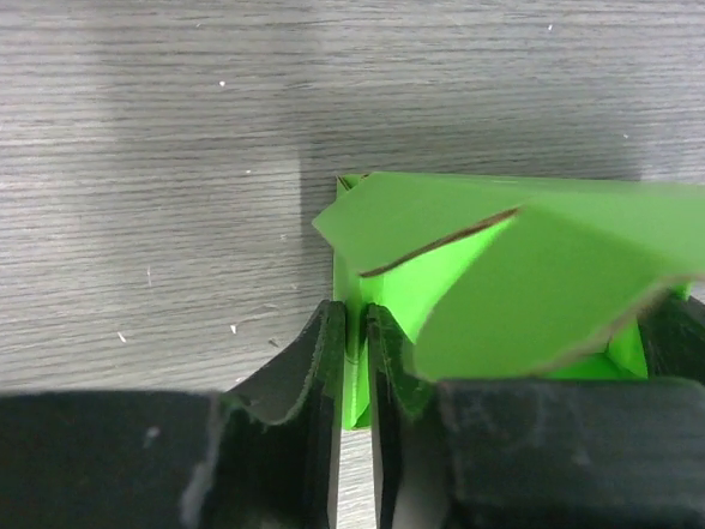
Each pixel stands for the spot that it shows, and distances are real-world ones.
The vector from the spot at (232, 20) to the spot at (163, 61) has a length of 2 cm.
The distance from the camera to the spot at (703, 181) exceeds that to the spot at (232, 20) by 6 cm.
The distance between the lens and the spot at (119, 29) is 12 cm.
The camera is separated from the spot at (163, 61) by 13 cm.
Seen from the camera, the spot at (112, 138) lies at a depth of 13 cm.
